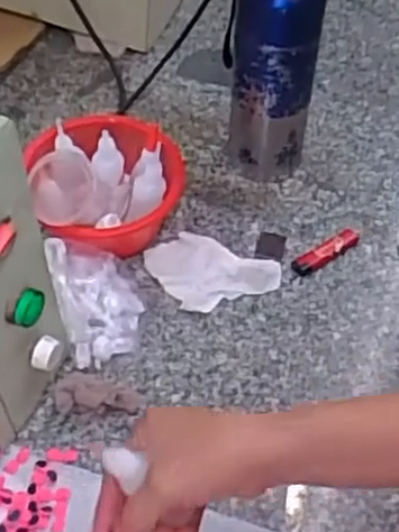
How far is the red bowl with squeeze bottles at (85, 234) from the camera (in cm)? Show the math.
Edges: (25, 169), (186, 169)
Real span across the line of sight ~ 15.3 cm
Apparent span = 186 - 25 = 161 px
Focal length ~ 780 px
Depth = focal length * real span / apparent span = 780 * 15.3 / 161 = 74.1 cm
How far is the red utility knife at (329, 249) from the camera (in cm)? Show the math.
Edges: (293, 271), (358, 233)
Real span across the line of sight ~ 7.6 cm
Apparent span = sqrt((358 - 293)**2 + (271 - 233)**2) = 75 px
Depth = focal length * real span / apparent span = 780 * 7.6 / 75 = 79.0 cm
